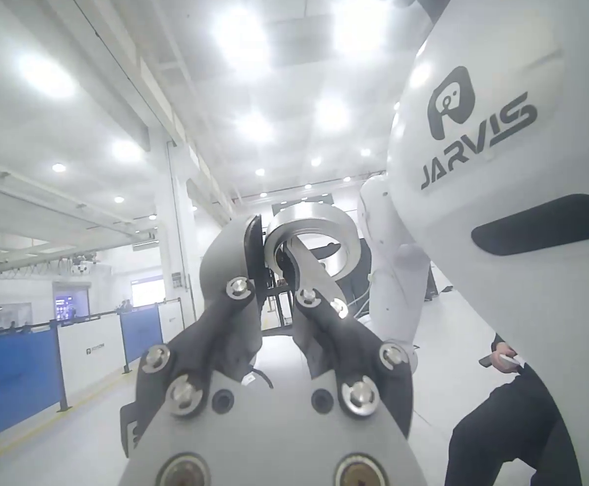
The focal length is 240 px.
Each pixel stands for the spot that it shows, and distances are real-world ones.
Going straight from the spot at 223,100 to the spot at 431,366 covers 5.82 metres.
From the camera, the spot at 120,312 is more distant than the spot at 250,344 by 3.64 metres.
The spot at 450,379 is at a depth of 2.03 metres.
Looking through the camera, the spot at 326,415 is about 0.06 metres away.
